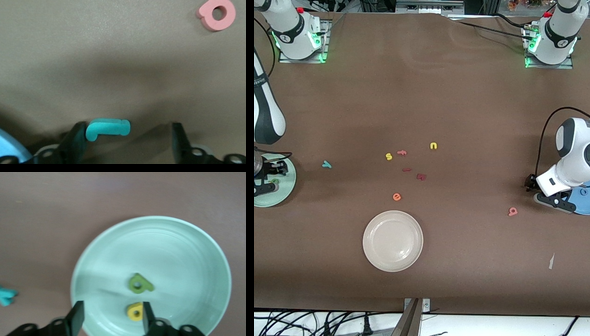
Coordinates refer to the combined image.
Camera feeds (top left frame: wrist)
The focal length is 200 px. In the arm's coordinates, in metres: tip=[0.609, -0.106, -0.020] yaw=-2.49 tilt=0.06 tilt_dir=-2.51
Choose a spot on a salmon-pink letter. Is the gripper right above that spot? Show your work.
Salmon-pink letter: pixel (218, 10)
Going straight down, the gripper lands at: (128, 131)
Offset right in the picture ≈ 0.072 m
Offset up in the picture ≈ 0.097 m
Picture right, in the arm's axes = (cos(yaw), sin(yaw)) = (cos(-2.49), sin(-2.49)) = (-0.795, -0.606)
Picture up, in the arm's axes = (-sin(yaw), cos(yaw)) = (0.606, -0.795)
Move = offset right × picture right + offset up × picture up = 0.072 × (-0.795, -0.606) + 0.097 × (0.606, -0.795) = (0.002, -0.121) m
Target = tip + move = (0.609, -0.106) + (0.002, -0.121) = (0.611, -0.227) m
Distance to move = √(0.002² + (-0.121)²) = 0.121 m
Lined up (within 0.02 m)? 0.121 ≥ 0.02, so no
